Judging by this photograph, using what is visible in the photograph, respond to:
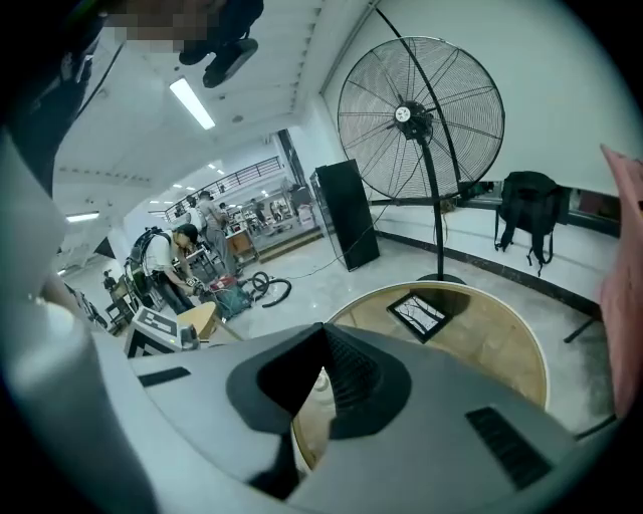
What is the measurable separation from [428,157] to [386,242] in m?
1.528

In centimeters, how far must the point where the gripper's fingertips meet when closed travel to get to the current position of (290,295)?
165.3

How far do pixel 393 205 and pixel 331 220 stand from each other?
113.1cm

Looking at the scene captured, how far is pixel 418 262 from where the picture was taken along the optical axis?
4.480 feet

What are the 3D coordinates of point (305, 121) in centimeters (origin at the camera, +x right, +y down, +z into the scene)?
(-37.1, -279.7, 271.9)

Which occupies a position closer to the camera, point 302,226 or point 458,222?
point 458,222

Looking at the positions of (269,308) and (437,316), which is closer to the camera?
(437,316)

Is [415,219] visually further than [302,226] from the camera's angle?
No

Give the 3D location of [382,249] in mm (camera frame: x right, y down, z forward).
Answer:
(762, -17, 1888)

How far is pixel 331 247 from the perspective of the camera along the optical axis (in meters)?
2.582

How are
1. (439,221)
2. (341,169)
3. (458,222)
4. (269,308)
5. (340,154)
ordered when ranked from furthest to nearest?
(340,154) > (269,308) > (341,169) > (458,222) > (439,221)

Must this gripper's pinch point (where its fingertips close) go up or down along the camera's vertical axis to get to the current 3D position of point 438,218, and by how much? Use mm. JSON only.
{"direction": "up", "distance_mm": 235}

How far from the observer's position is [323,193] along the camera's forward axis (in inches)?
54.07

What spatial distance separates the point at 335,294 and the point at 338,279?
240 mm

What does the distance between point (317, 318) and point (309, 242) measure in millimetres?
2224

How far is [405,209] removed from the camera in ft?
5.662

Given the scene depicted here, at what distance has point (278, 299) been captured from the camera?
161.1 cm

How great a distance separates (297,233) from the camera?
140.27 inches

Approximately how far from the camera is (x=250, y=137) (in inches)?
111.88

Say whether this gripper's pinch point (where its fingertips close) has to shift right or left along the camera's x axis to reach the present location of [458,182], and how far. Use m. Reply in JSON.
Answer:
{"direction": "right", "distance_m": 0.597}

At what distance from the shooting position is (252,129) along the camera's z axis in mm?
2777

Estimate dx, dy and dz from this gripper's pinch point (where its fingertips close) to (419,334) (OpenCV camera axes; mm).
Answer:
(249, 158, 210)

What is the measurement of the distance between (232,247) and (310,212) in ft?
6.579

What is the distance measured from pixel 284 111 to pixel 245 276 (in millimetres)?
3695

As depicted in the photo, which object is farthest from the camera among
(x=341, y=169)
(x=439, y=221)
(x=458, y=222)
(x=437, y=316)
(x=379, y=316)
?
(x=341, y=169)

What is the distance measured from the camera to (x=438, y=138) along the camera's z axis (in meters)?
0.493

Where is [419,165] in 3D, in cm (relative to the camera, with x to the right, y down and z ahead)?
(47.2, -42.0, 61.6)
